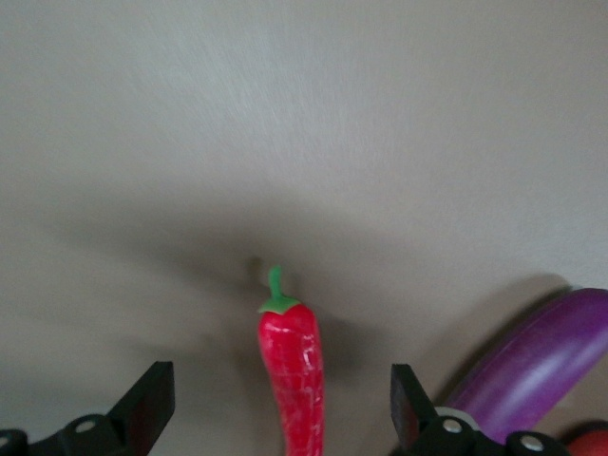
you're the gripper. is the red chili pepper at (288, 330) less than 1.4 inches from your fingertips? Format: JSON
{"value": true}
